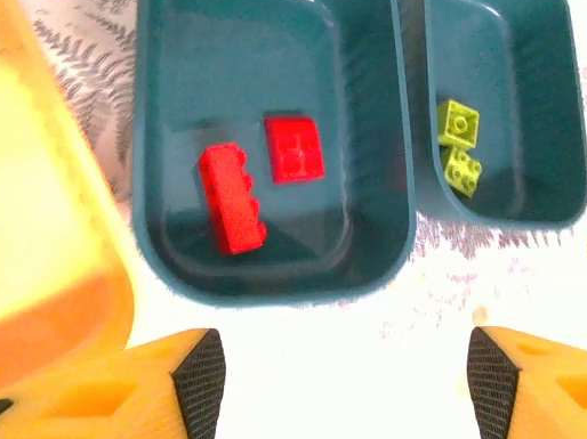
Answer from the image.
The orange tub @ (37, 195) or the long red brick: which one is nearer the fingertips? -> the long red brick
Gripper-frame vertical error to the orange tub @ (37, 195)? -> down by 0.041 m
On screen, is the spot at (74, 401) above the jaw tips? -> no
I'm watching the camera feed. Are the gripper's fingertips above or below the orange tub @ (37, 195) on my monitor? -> below
